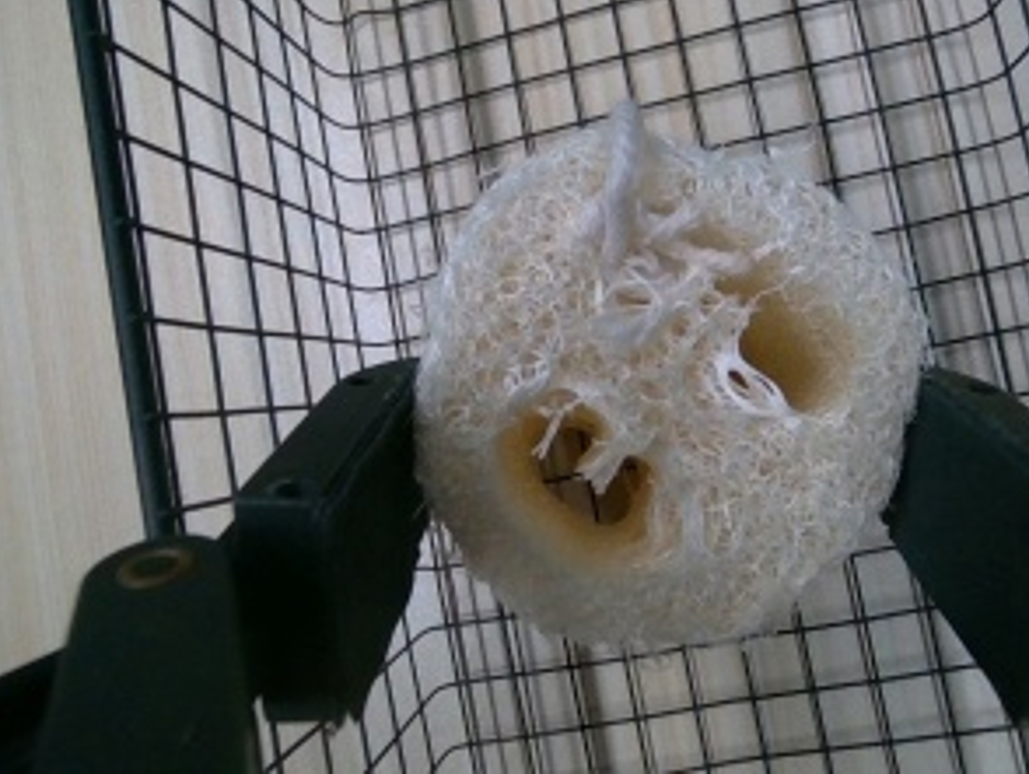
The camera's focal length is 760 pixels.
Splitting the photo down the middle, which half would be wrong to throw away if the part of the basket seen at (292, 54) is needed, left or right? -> Left
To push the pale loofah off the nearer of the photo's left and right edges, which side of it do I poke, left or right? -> Left
